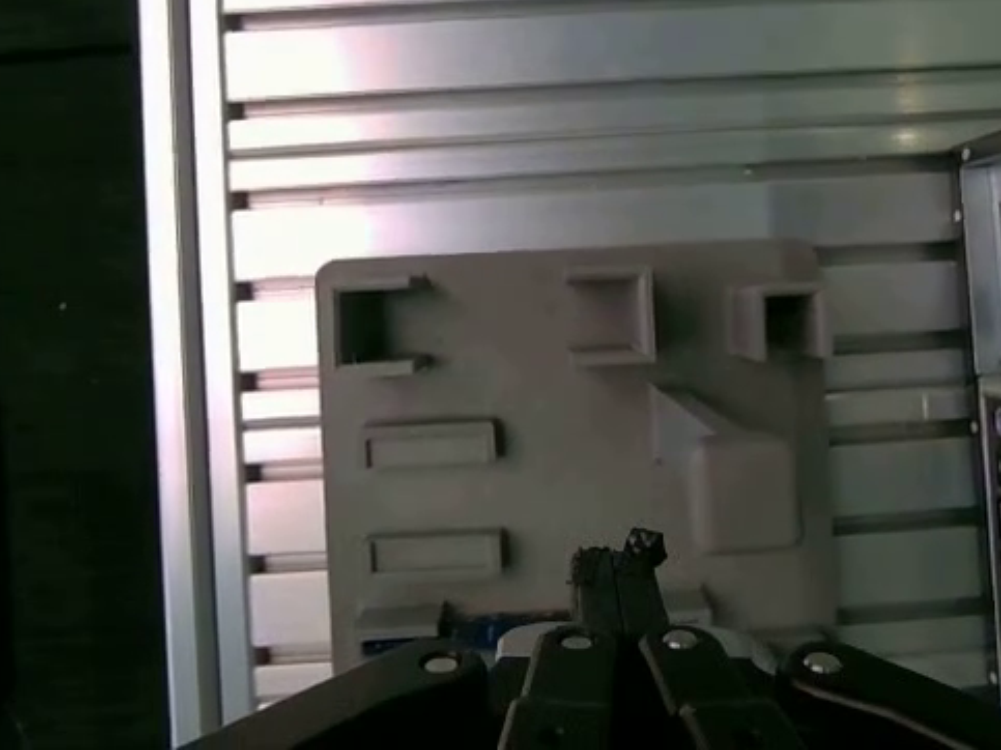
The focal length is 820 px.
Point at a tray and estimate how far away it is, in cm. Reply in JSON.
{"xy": [564, 440], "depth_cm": 35.3}
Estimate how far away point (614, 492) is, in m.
0.35
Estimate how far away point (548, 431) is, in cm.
35.3
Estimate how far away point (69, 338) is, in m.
1.18
